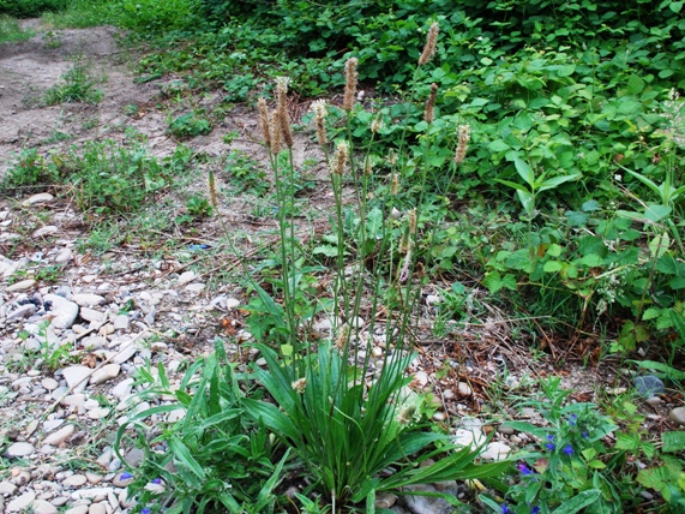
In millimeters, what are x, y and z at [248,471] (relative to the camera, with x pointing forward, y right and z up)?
(1662, -271, -620)

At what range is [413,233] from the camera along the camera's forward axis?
1.49 metres

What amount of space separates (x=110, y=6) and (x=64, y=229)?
300 inches

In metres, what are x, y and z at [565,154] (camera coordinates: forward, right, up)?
(3.05, 1.18, 0.54)

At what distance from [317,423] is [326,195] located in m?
2.12

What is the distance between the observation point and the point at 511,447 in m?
1.97

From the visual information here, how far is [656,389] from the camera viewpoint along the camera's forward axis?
7.16 feet

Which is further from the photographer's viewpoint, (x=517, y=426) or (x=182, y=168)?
(x=182, y=168)

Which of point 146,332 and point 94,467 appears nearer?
point 94,467

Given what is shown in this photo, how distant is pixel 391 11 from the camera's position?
15.8ft

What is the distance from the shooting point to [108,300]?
2749 millimetres

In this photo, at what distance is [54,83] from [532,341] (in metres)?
5.22

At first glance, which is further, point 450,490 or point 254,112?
point 254,112

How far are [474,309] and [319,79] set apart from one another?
3.01 meters

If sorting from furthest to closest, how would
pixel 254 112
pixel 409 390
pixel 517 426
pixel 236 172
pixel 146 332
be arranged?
pixel 254 112 → pixel 236 172 → pixel 146 332 → pixel 409 390 → pixel 517 426

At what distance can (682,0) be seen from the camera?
3951 mm

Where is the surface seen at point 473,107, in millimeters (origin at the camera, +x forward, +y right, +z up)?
(3541, 803, 917)

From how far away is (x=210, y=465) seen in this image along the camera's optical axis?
163 cm

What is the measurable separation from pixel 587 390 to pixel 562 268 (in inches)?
19.8

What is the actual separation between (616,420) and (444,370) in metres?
0.61

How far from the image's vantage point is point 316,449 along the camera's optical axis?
1.68 m

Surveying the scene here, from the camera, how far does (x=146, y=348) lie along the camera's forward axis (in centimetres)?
243

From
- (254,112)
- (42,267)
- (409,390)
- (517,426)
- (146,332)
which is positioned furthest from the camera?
(254,112)
